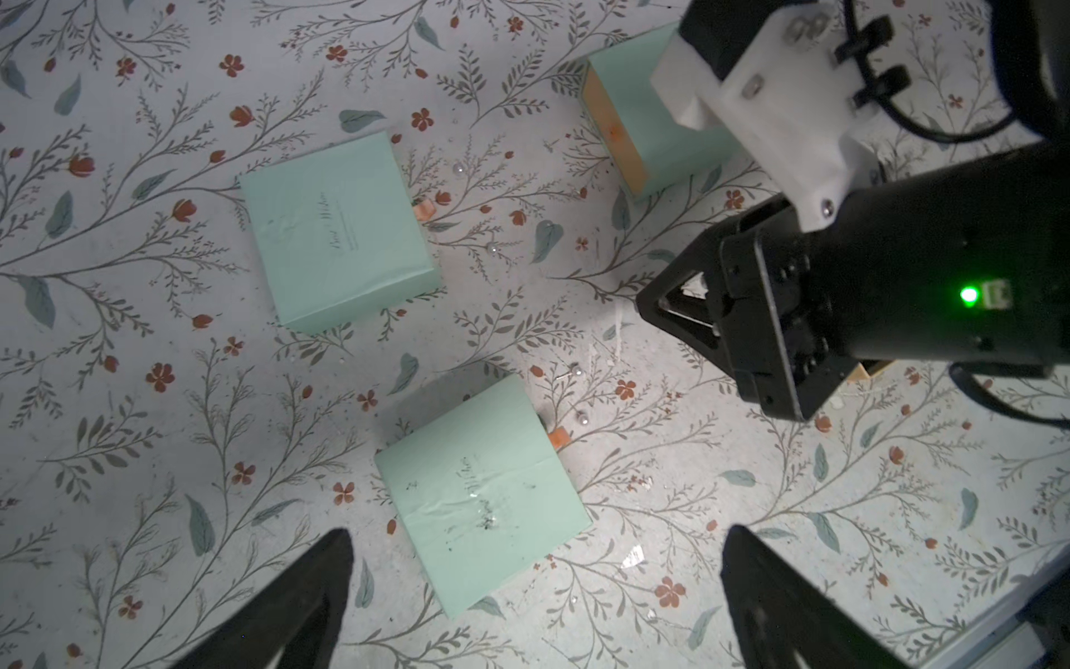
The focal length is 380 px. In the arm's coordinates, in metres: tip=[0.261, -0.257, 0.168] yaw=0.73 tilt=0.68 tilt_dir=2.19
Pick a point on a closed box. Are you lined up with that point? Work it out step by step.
Closed box: at (480, 499)
Going straight down, the gripper lands at: (516, 476)
Gap right in the image ≈ -0.020 m
Gap up in the image ≈ -0.010 m
Image right, in the arm's axes = (cos(yaw), sin(yaw)) = (cos(0.73), sin(0.73)) = (0.745, 0.667)
Image up, in the arm's axes = (-sin(yaw), cos(yaw)) = (-0.667, 0.745)
Move = gap right × image right + gap up × image up = -0.020 × (0.745, 0.667) + (-0.010) × (-0.667, 0.745) = (-0.008, -0.021) m
New position = tip + move = (0.261, -0.257) + (-0.008, -0.021) = (0.253, -0.278) m
Distance to move = √((-0.008)² + (-0.021)²) = 0.022 m
Lined up (within 0.02 m)? 0.022 ≥ 0.02, so no
